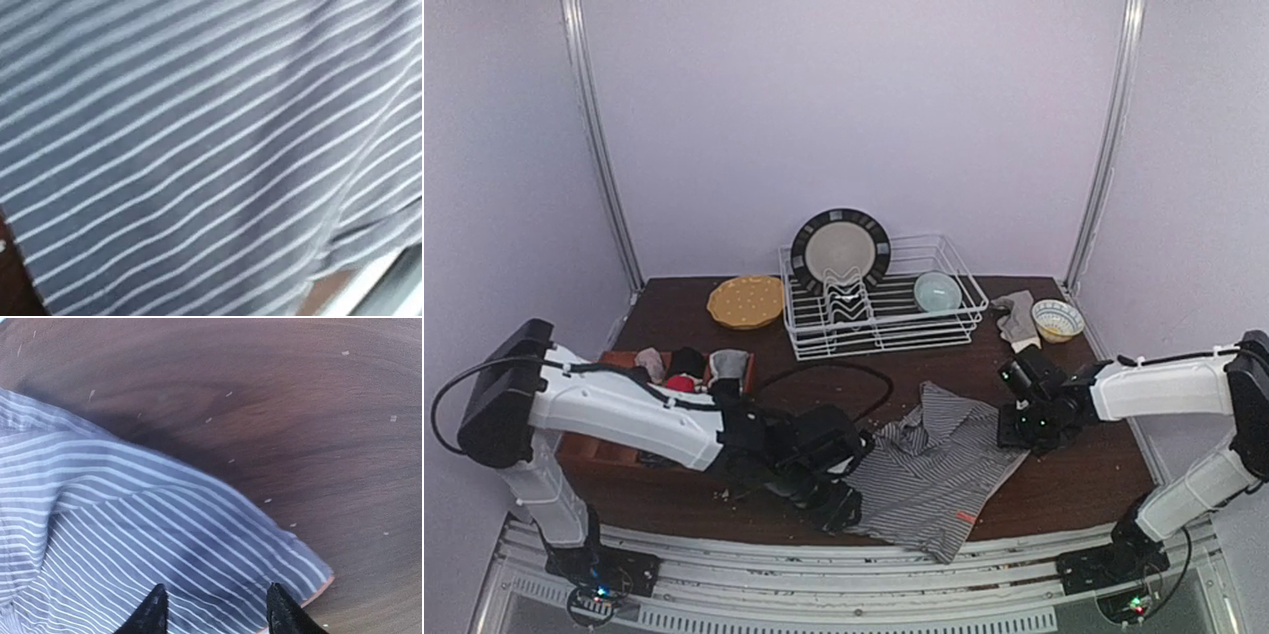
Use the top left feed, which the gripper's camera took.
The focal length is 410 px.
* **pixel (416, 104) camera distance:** 5.8 inches
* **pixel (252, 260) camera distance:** 5.2 inches
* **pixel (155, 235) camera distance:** 4.9 inches
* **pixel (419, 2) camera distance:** 5.7 inches
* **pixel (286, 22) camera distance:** 5.2 inches
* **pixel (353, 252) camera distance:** 5.7 inches
